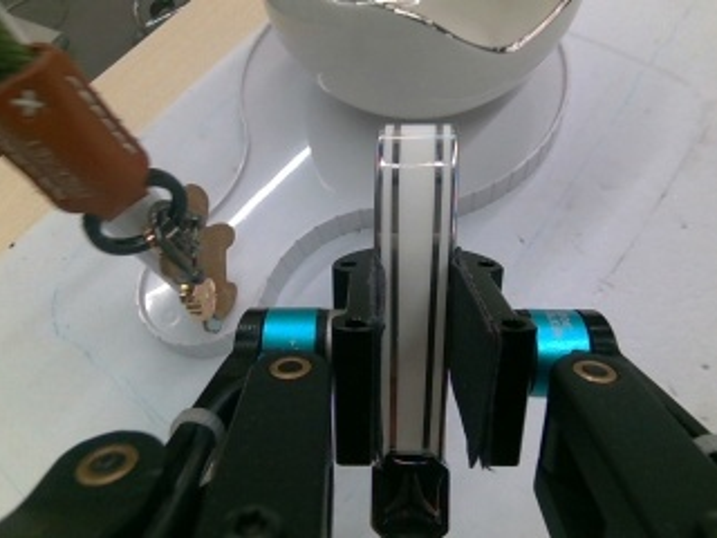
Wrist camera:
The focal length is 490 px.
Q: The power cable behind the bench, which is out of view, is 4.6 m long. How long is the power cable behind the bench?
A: The power cable is 4.6 m long.
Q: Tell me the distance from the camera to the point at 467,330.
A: 8.7 cm
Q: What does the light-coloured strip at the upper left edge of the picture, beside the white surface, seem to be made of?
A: It seems to be made of wood or a wood-look material.
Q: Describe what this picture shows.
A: A black gripper with blue metallic parts holds an upright white, striped object over a white surface, with a glossy white bowl behind it and a brown tag with a ring and charms on the left.
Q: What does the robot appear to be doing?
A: It appears to be gripping a slim striped object and holding it near a bowl.
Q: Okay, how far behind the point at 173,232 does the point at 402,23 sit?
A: 2.3 cm
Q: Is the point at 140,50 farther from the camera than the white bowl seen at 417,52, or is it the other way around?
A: the point at 140,50
